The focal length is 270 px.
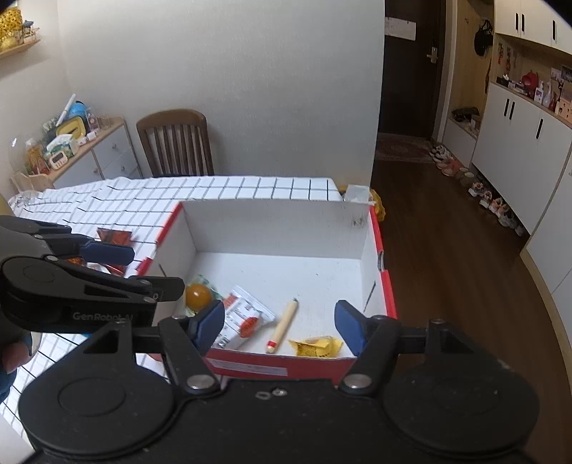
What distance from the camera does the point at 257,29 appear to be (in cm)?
80.6

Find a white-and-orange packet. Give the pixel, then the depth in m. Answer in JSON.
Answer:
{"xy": [240, 321], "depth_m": 0.298}

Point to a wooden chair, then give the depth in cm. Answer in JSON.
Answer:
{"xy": [175, 143], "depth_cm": 115.4}

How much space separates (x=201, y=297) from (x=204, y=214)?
118mm

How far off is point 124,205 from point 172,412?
61.7cm

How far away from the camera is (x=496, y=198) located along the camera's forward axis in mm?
1519

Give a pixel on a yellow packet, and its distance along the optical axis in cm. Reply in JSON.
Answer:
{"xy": [316, 347], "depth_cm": 26.2}

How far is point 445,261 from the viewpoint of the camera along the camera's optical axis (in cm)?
128.2

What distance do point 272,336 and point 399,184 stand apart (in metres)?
1.87

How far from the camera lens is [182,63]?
90.6 centimetres

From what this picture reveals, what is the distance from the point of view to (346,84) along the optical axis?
0.95m

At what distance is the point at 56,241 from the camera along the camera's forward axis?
0.14 meters

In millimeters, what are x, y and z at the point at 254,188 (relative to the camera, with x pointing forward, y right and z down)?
(551, -57, -115)

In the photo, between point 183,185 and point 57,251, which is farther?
point 183,185

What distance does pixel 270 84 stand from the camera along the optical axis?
97.8 centimetres

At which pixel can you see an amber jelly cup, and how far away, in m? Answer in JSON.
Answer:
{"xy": [197, 297], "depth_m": 0.325}

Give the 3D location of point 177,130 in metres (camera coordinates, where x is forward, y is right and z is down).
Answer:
(1.121, -0.494, -0.538)

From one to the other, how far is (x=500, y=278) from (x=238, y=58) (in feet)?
5.76

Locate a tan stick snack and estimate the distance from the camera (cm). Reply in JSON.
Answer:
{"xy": [283, 327], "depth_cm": 31.2}

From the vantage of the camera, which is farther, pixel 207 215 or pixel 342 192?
pixel 342 192

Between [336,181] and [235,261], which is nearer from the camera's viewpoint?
[235,261]

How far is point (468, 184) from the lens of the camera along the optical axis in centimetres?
175.8

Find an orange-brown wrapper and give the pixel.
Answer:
(114, 237)
